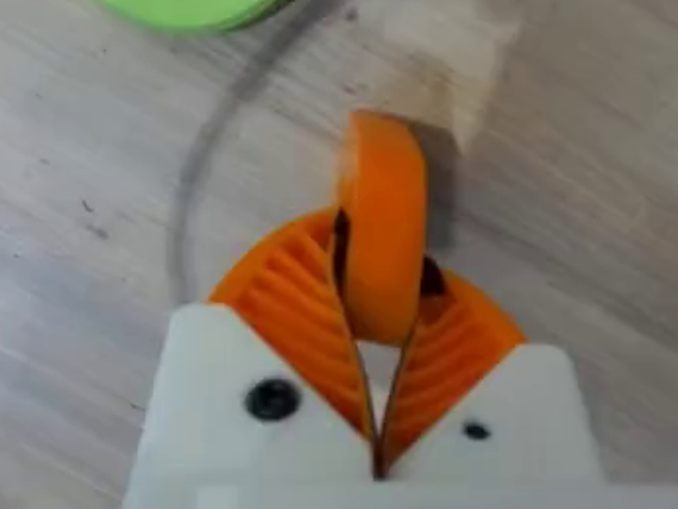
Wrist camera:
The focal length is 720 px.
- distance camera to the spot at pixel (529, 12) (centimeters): 22.4
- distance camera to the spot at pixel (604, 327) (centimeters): 25.6
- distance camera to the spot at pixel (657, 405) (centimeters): 26.3
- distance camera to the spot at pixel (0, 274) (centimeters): 29.1
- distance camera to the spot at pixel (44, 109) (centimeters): 26.3
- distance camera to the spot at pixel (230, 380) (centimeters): 14.6
